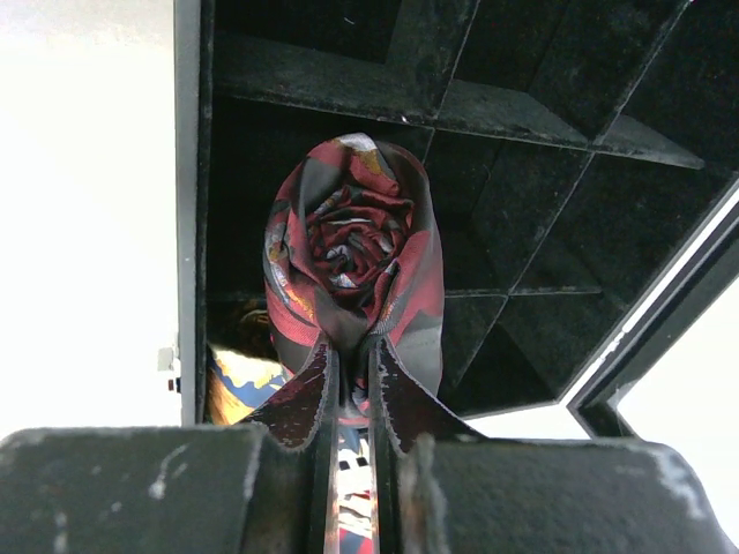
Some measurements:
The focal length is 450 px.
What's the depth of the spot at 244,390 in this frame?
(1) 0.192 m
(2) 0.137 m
1
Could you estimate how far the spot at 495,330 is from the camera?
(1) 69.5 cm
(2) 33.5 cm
2
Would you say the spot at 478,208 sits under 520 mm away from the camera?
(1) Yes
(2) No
1
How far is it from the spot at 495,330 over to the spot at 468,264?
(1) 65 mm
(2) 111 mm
2
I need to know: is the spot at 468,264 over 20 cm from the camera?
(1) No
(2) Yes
2
